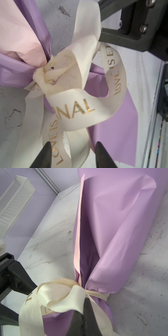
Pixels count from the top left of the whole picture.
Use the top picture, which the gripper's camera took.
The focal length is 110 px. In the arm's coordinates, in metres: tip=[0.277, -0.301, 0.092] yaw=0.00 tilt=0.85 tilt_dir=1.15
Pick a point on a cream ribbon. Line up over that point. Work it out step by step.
Cream ribbon: pixel (73, 109)
Spot straight below the gripper: (73, 149)
Gap right in the picture ≈ -0.011 m
Gap up in the picture ≈ 0.030 m
Picture right, in the arm's axes = (cos(yaw), sin(yaw)) = (cos(0.00), sin(0.00)) = (1.000, 0.000)
Picture up, in the arm's axes = (-sin(yaw), cos(yaw)) = (0.000, 1.000)
Move = gap right × picture right + gap up × picture up = -0.011 × (1.000, 0.000) + 0.030 × (0.000, 1.000) = (-0.011, 0.030) m
Goal = tip + move = (0.277, -0.301) + (-0.011, 0.030) = (0.266, -0.271) m
Distance to move = √((-0.011)² + 0.030²) = 0.032 m
Lined up to begin with (within 0.02 m)? 0.032 ≥ 0.02, so no
